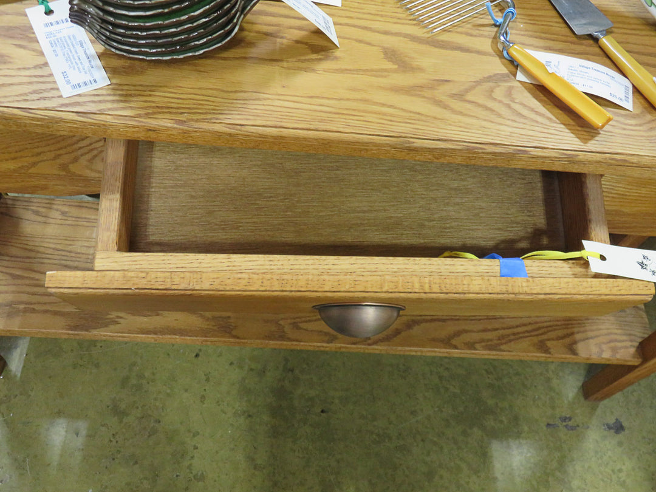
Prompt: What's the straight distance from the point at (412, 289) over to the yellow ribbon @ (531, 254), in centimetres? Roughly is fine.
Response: 21

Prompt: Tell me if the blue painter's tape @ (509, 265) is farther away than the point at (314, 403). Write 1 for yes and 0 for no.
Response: 0

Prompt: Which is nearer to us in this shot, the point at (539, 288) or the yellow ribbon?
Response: point at (539, 288)

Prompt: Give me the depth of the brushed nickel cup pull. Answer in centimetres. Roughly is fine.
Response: 65

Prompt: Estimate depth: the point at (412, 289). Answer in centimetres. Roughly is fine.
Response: 58

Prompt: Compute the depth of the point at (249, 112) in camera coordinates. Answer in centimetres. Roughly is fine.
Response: 62

